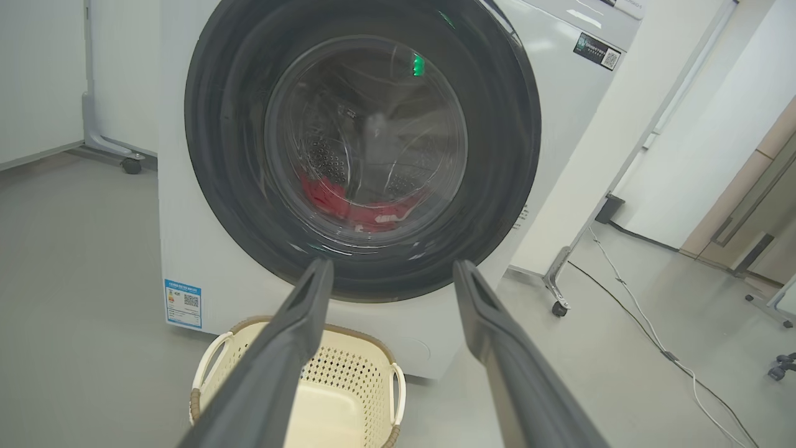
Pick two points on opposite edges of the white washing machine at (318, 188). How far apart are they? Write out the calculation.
Actual size ≈ 56.9 cm
Opposite edges: (160, 188), (551, 188)
Size in pixels = 551 - 160 = 391 px
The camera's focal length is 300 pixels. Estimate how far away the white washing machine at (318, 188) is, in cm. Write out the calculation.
Depth = focal length * actual size / size in pixels = 300 * 56.9 / 391 = 43.7 cm
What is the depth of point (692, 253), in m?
2.766
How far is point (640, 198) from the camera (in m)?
2.579
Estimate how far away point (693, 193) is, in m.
2.494
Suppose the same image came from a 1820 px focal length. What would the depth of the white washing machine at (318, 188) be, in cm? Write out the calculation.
Depth = focal length * actual size / size in pixels = 1820 * 56.9 / 391 = 264.9 cm
